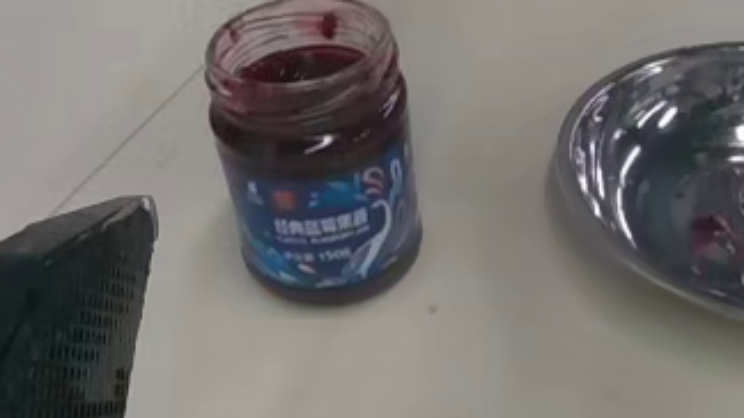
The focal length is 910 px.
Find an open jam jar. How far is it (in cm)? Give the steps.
Position in the image: (313, 148)
Edges: (218, 159), (410, 138)
Apparent size = √((410 − 218)² + (159 − 138)²) = 193 px
Actual size ≈ 5.2 cm
Distance = focal length × actual size ÷ apparent size = 910 × 5.2 ÷ 193 = 24.5 cm
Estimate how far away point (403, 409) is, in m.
0.237
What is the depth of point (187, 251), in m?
0.294
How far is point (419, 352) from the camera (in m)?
0.253
